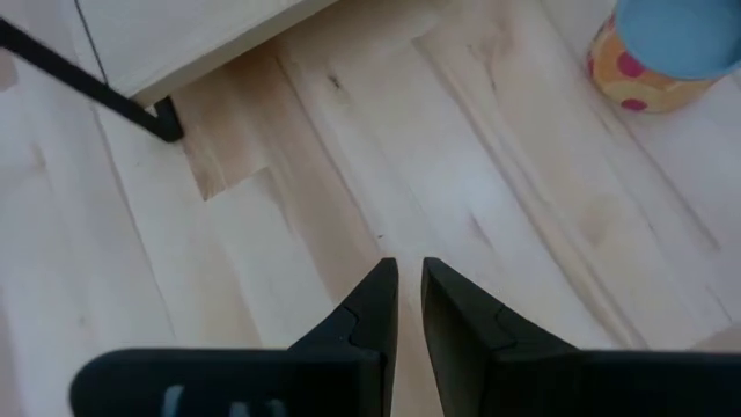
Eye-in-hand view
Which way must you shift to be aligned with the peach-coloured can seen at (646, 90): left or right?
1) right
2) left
1) right
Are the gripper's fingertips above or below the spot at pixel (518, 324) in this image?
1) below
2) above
2) above
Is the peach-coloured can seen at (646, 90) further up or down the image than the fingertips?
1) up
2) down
1) up
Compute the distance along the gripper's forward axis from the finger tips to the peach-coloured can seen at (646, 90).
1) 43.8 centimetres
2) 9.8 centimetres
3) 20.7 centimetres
2) 9.8 centimetres
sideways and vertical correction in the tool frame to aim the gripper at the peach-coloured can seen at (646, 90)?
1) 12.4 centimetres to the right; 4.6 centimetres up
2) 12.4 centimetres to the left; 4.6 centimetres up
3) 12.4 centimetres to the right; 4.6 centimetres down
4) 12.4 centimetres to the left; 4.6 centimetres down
1) 12.4 centimetres to the right; 4.6 centimetres up
